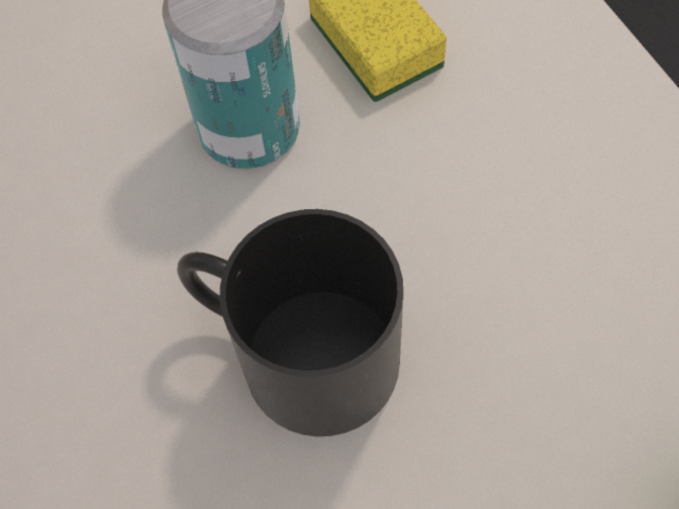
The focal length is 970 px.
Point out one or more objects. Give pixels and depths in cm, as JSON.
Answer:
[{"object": "mug", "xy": [309, 317], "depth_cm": 56.0}, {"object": "can", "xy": [236, 77], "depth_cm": 52.4}]

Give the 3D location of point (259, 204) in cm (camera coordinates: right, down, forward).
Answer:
(-5.0, -3.1, 60.0)

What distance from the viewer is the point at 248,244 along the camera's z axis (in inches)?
18.88

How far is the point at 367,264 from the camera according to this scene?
511 mm

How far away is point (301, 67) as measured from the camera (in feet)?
2.12

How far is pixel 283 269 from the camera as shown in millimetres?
528

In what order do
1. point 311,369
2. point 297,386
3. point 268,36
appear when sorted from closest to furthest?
1. point 297,386
2. point 268,36
3. point 311,369

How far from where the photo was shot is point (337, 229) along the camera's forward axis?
0.49 metres

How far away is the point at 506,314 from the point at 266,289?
0.461ft

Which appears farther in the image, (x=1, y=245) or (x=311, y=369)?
(x=1, y=245)

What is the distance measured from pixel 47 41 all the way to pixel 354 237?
30.2 cm

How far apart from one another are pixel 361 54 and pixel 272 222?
17.6 cm

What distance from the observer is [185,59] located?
52.0 centimetres

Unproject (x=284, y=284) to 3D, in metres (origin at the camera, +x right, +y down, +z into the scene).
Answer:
(-0.031, 0.017, 0.545)

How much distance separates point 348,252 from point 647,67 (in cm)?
26.2

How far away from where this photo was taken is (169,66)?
2.134ft

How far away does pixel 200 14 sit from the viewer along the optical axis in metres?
0.51

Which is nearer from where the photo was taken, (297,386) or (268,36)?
(297,386)
